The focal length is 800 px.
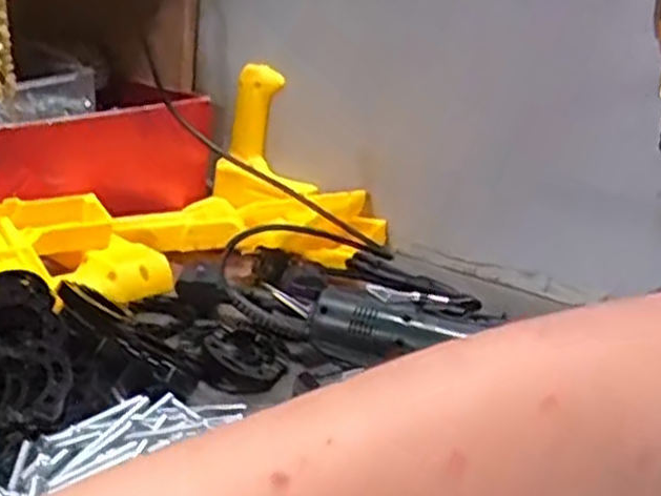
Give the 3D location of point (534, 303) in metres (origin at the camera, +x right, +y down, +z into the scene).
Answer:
(0.183, 0.050, 0.727)

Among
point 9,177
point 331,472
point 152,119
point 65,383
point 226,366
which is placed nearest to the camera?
point 331,472

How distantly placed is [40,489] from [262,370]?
18.9 cm

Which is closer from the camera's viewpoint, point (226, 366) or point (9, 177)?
point (226, 366)

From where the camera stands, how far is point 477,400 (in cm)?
21.4

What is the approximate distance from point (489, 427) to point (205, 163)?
0.655 m

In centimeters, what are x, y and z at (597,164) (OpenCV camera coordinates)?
(21.3, -6.7, 64.9)

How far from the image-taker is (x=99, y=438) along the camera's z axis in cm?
37.5

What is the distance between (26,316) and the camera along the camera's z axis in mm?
440

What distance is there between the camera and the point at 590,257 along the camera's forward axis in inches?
30.56

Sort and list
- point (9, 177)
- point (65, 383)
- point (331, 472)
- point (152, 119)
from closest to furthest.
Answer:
point (331, 472) < point (65, 383) < point (9, 177) < point (152, 119)

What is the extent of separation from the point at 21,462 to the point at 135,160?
0.476m

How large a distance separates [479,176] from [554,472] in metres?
0.550

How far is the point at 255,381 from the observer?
48.8 centimetres

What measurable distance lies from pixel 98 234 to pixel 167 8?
0.949 feet

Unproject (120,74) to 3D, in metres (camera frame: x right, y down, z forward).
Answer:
(-0.221, -0.183, 0.836)

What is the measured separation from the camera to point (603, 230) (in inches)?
28.67

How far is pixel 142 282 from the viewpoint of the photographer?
0.608 m

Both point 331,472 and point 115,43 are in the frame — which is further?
point 115,43

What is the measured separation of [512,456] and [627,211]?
0.529m

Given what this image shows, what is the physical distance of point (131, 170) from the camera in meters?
0.777

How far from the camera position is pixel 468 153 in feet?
2.363

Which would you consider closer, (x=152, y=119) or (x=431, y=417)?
(x=431, y=417)
